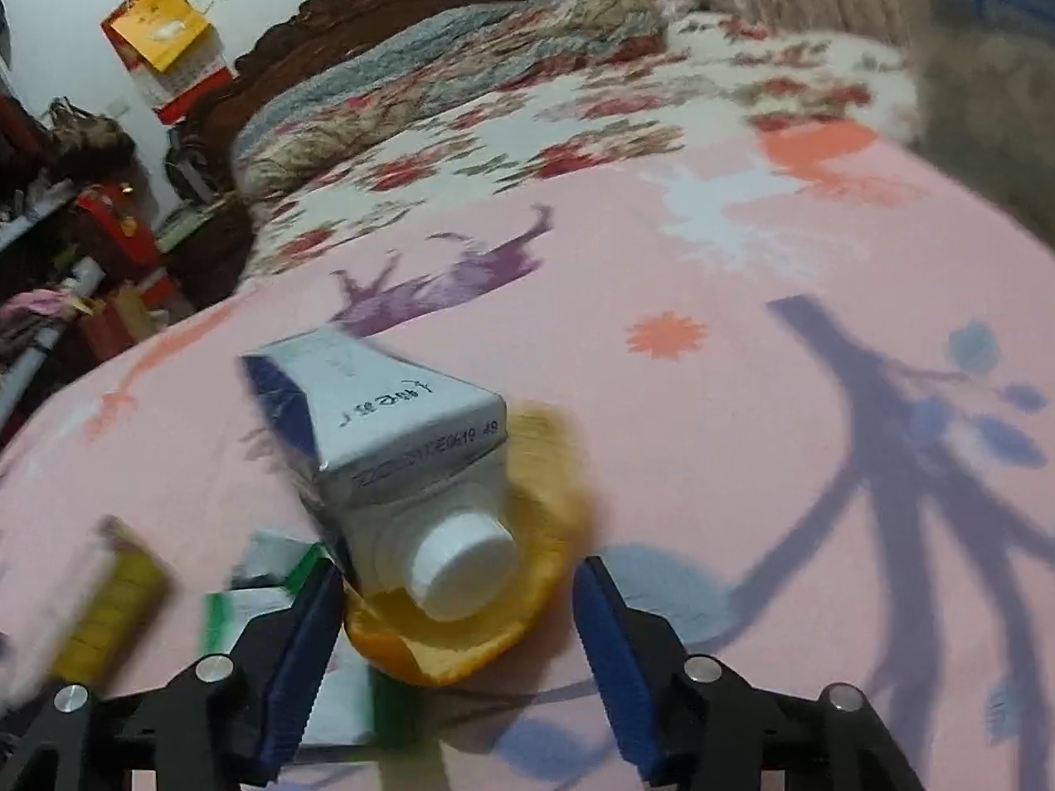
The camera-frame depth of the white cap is 10.7 centimeters.
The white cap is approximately 2.5 centimeters in width.
